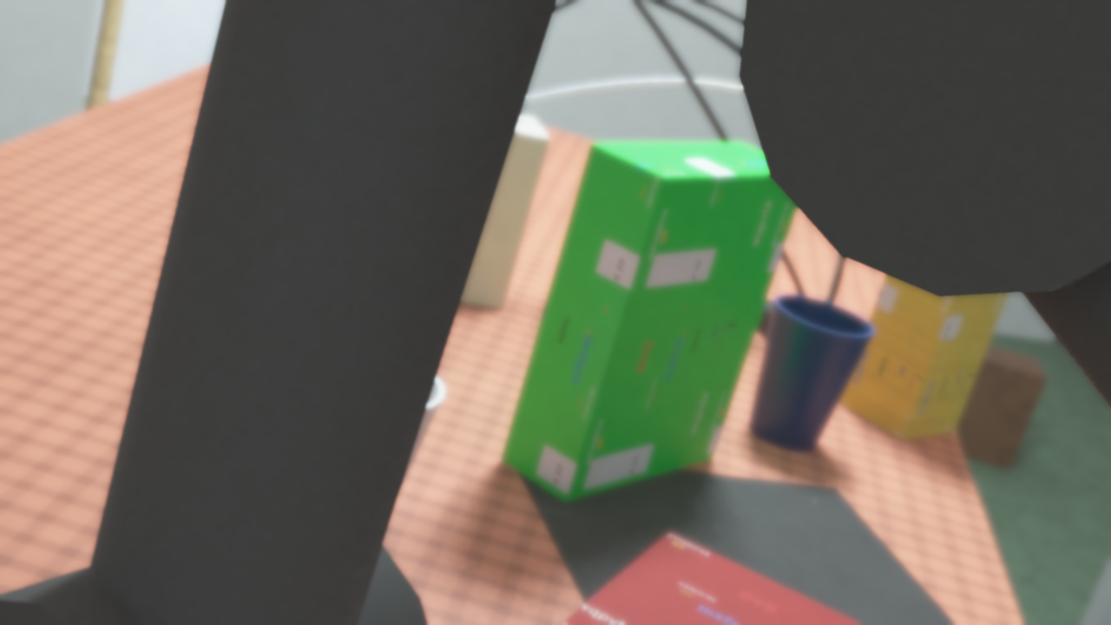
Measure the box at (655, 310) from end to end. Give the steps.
Real size ≈ 23.0 cm
Edges: (604, 490), (703, 143)
Apparent size = sqrt((703 - 604)^2 + (490 - 143)^2) = 361 px
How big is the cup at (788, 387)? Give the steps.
Real size ≈ 11.9 cm
Edges: (762, 440), (831, 303)
Apparent size = sqrt((831 - 762)^2 + (440 - 303)^2) = 153 px
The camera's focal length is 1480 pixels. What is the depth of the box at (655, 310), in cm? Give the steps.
Depth = focal length * real size / apparent size = 1480 * 23.0 / 361 = 94.3 cm
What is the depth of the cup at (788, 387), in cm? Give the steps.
Depth = focal length * real size / apparent size = 1480 * 11.9 / 153 = 115.1 cm
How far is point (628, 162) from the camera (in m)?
0.861
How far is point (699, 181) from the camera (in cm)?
87.6
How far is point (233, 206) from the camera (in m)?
0.299
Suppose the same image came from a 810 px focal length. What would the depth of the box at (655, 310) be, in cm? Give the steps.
Depth = focal length * real size / apparent size = 810 * 23.0 / 361 = 51.6 cm
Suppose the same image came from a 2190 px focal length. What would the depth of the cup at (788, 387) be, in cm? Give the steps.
Depth = focal length * real size / apparent size = 2190 * 11.9 / 153 = 170.3 cm
